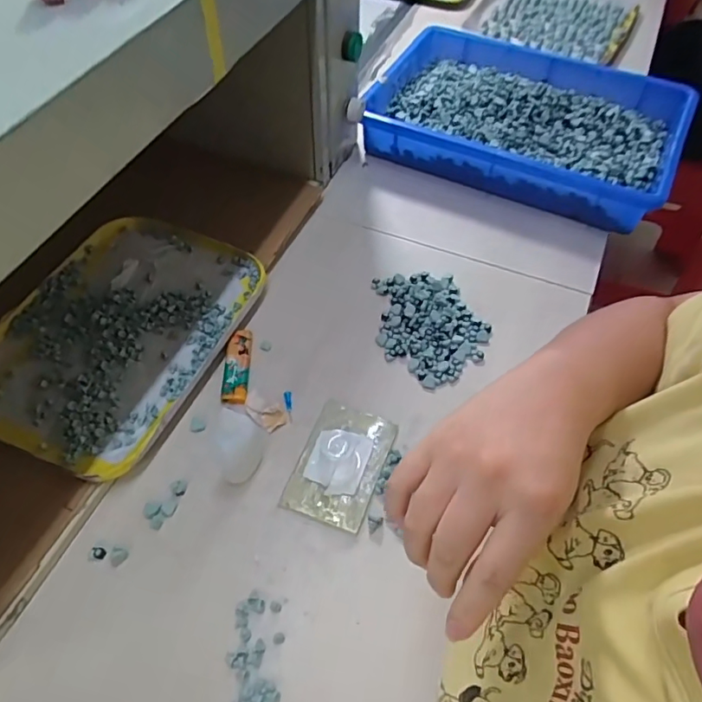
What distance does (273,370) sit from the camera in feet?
1.66

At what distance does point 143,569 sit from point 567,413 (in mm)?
332

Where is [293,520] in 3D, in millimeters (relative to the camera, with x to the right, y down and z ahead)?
(-47, 138, 425)

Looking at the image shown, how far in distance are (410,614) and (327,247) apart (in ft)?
1.31

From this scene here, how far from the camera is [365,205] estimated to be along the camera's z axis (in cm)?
65.1

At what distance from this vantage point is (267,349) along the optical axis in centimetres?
52.2

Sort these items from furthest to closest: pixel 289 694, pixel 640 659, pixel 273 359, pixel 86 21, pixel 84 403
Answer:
1. pixel 273 359
2. pixel 84 403
3. pixel 289 694
4. pixel 86 21
5. pixel 640 659

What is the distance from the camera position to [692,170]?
1295 millimetres

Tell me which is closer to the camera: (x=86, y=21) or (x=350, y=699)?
(x=86, y=21)

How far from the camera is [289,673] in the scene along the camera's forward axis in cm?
36.3

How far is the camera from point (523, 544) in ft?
0.77

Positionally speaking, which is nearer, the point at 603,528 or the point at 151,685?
the point at 603,528

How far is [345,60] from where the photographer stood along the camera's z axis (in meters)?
0.61

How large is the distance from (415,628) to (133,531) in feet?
0.76

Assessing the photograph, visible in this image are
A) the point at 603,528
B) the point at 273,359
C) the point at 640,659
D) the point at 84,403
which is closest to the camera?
the point at 640,659

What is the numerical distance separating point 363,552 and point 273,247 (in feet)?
1.18

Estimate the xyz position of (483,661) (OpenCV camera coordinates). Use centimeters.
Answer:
(7.5, 17.7, 29.6)

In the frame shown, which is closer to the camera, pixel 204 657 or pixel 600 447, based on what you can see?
pixel 600 447

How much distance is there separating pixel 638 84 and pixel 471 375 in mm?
497

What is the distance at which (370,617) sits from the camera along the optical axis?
1.255 feet

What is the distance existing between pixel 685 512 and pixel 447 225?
17.64 inches

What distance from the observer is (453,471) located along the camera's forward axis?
10.15 inches

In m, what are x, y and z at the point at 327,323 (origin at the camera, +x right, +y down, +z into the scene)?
(-0.025, -0.029, 0.555)
